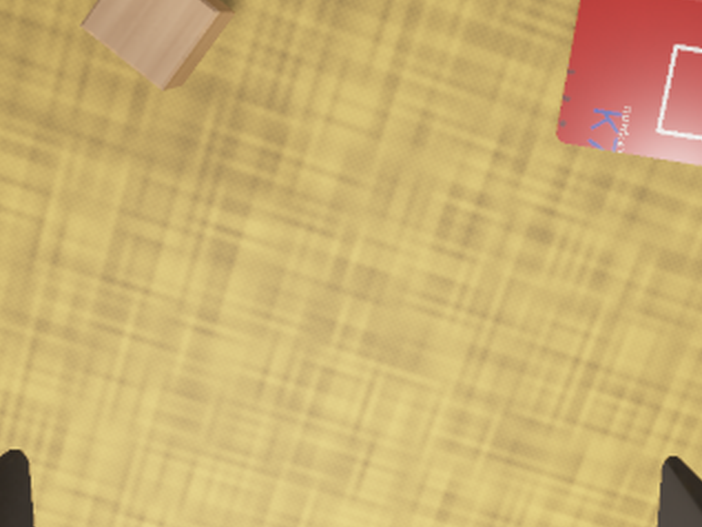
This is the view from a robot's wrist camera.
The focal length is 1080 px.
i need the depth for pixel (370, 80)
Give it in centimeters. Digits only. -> 32.6
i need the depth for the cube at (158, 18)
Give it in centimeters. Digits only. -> 30.1
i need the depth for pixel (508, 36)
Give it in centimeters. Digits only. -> 32.1
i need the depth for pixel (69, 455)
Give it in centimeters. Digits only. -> 35.8
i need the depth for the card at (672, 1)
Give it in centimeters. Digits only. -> 31.4
